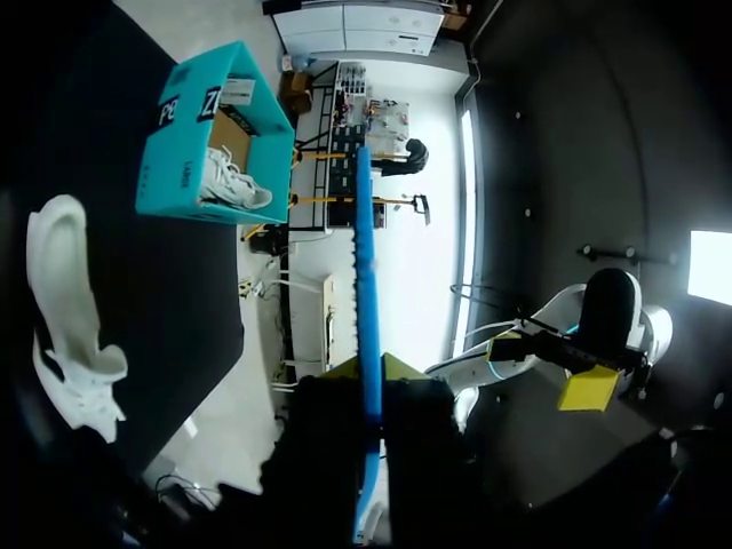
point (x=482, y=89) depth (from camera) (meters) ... 2.58
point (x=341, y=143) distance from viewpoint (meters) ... 2.54
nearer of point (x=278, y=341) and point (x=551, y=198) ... point (x=551, y=198)
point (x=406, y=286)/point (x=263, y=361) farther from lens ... point (x=406, y=286)
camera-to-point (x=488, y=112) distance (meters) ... 2.67
